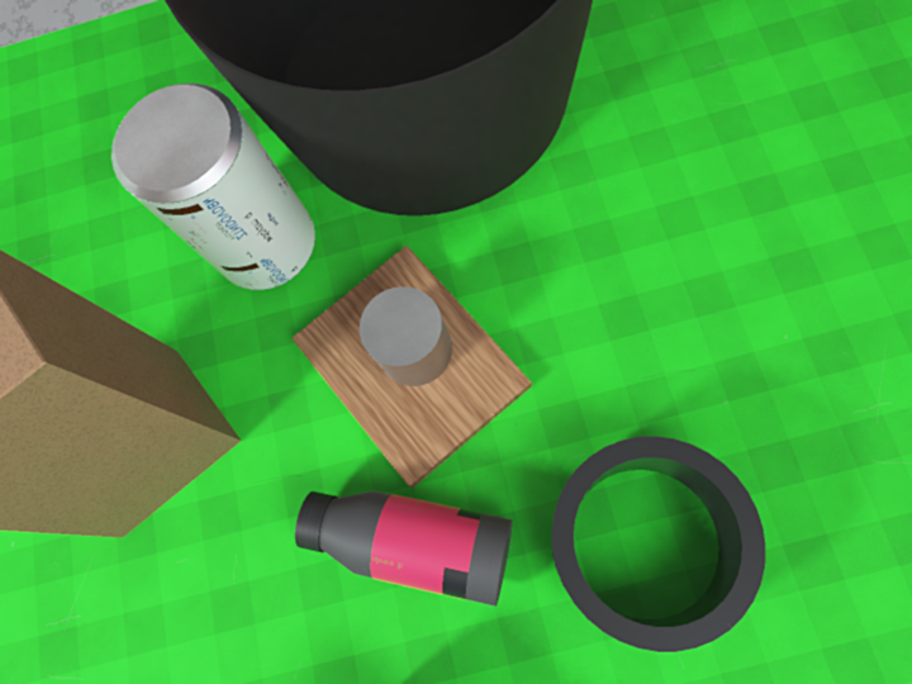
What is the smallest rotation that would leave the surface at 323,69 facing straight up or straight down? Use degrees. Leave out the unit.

0

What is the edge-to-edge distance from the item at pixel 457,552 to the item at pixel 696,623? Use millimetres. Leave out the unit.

21

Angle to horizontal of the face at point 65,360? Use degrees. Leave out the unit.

90

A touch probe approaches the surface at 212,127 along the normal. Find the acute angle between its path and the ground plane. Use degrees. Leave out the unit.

90

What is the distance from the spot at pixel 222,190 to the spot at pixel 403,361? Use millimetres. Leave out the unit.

121

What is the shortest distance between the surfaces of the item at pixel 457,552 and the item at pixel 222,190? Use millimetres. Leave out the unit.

132

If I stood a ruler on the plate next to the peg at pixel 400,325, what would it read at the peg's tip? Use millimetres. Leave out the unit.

44

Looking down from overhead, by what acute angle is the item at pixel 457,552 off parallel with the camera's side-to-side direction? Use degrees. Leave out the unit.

12

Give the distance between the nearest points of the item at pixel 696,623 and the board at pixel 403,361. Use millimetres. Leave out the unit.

54

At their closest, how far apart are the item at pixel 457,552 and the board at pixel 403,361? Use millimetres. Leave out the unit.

9

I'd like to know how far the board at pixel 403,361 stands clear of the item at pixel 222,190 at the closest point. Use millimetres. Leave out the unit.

34

